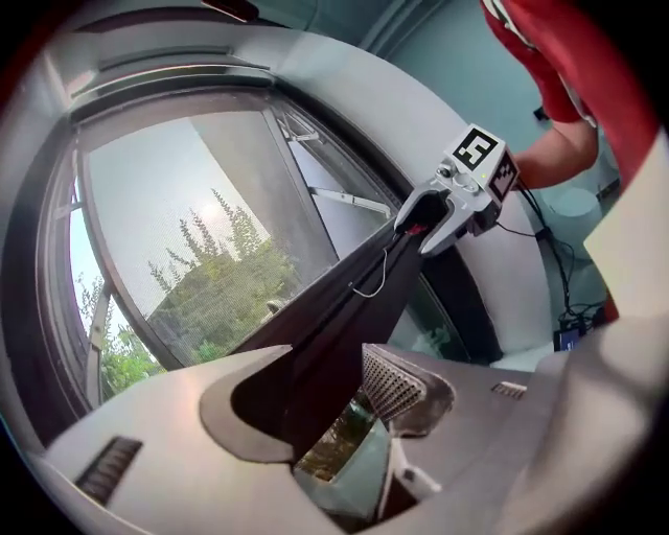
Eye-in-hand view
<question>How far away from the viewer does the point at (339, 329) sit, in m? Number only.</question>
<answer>0.165</answer>
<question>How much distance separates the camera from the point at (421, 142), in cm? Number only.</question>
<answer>32.0</answer>
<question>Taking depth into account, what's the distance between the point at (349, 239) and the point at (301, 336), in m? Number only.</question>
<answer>0.508</answer>
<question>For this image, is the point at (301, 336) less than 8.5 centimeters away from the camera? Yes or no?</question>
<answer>no</answer>
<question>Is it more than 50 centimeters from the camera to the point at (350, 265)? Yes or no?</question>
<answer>no</answer>
